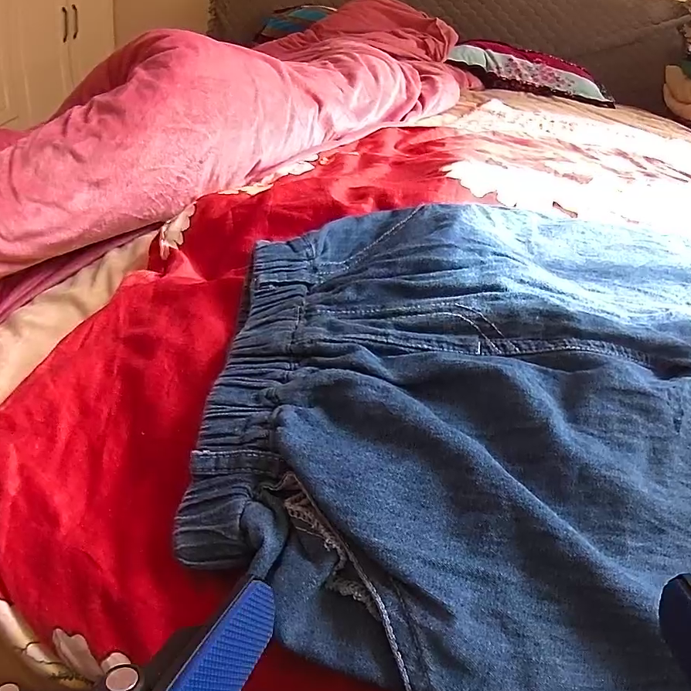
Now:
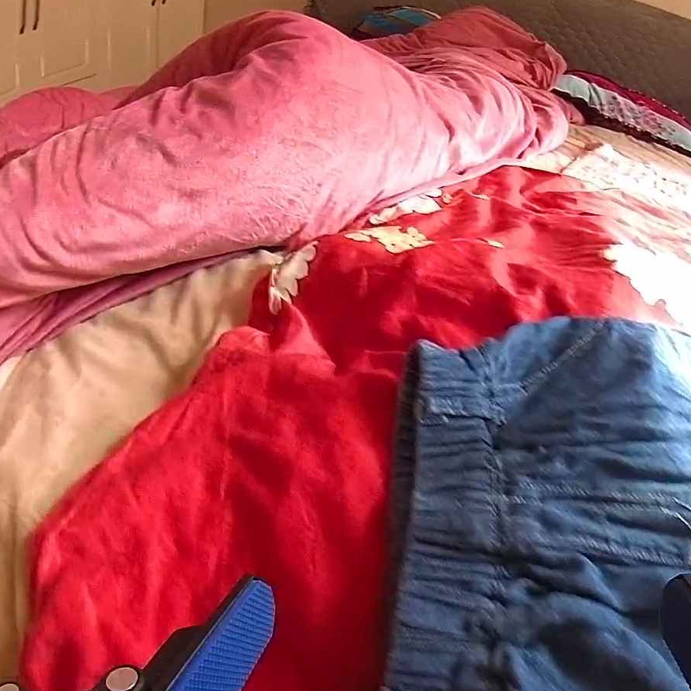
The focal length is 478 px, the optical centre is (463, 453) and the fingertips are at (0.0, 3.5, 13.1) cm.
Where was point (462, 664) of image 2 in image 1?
[250, 422]
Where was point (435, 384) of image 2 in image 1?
[264, 265]
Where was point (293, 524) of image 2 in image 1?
[157, 374]
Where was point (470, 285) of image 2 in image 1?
[309, 204]
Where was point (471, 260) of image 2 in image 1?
[314, 188]
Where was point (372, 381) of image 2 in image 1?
[229, 282]
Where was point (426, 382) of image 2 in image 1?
[257, 265]
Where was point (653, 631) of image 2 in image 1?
[427, 395]
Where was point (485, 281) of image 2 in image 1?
[322, 199]
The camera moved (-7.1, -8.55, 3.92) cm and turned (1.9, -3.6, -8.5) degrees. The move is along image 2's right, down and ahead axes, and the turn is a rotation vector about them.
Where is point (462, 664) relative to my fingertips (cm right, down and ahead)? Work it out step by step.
Same point in image 1: (250, 422)
Lens distortion: too large to triangulate
Estimated depth ≈ 14.2 cm
Right of the camera ≈ 0.0 cm
Down from the camera ≈ 6.7 cm
From the fingertips = (right, down, depth) - fingertips = (0.0, 6.7, 14.2) - (0.0, 3.5, 13.1) = (0.0, 3.2, 1.1) cm
Between the fingers? no
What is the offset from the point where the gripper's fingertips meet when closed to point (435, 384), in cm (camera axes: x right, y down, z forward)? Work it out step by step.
Same point in image 1: (264, 265)
Lens distortion: too large to triangulate
Estimated depth ≈ 21.8 cm
Right of the camera = (x - centre x) × depth / focal length = (435 - 463) × 21.8 / 478 = -1.3 cm
Down from the camera = (y - centre y) × depth / focal length = (384 - 453) × 21.8 / 478 = -3.1 cm
From the fingertips = (right, down, depth) - fingertips = (-1.3, -3.1, 21.8) - (0.0, 3.5, 13.1) = (-1.3, -6.6, 8.7) cm
Between the fingers? no
